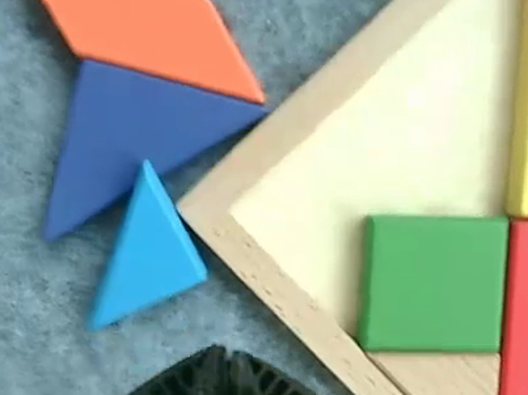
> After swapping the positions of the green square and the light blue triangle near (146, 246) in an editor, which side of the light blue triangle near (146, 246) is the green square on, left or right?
Left.
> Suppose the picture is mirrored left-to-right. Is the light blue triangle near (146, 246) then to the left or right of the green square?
Right.
